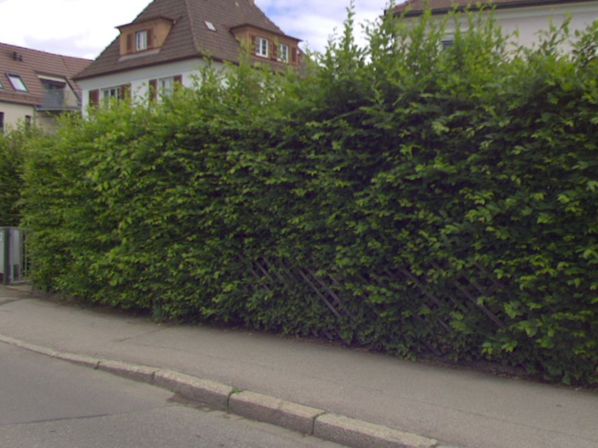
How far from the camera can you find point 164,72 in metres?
29.7

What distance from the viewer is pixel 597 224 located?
498cm

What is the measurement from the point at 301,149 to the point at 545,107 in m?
2.76

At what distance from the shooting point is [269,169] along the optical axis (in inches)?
286

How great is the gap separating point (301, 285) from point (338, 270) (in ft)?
2.96

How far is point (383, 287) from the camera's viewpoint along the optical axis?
631cm

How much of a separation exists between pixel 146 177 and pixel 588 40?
6091 millimetres

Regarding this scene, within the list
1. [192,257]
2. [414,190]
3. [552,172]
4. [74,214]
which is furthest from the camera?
[74,214]

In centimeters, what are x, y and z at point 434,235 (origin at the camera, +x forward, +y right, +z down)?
(580, 121, 10)

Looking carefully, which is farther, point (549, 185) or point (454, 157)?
point (454, 157)

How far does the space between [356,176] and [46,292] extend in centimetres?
714

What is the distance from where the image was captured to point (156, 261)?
859 centimetres

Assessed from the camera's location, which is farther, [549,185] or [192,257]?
[192,257]

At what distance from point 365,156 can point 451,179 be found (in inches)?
37.1

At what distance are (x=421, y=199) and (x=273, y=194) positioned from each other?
1.89 meters

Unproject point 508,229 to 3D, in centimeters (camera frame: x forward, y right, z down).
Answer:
(546, 178, 4)

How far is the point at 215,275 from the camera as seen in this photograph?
26.4ft

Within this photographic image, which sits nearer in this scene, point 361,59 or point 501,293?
point 501,293

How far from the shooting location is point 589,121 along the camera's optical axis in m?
5.03

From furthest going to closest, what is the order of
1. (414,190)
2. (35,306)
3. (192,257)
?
(35,306), (192,257), (414,190)

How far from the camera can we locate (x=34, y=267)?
38.7 ft

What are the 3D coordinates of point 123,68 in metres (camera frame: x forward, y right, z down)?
(31.70, -8.52, -7.38)

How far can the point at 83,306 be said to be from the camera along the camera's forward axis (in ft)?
34.7
